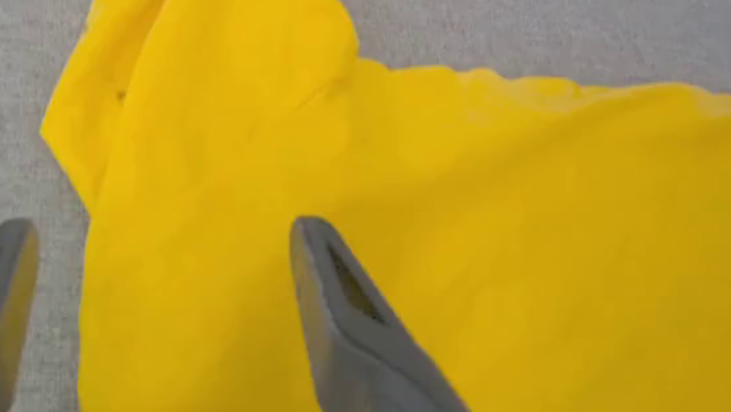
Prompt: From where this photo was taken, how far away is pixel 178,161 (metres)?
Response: Approx. 0.188 metres.

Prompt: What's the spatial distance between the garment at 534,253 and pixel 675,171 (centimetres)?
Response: Approx. 8.3 centimetres.

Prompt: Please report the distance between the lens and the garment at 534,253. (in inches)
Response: Approx. 9.8 inches.

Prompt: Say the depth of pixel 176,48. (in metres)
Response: Approx. 0.196 metres.

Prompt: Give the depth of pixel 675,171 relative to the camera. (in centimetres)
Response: Approx. 29.4 centimetres.

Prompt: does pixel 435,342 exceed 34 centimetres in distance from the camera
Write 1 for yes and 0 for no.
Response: 0

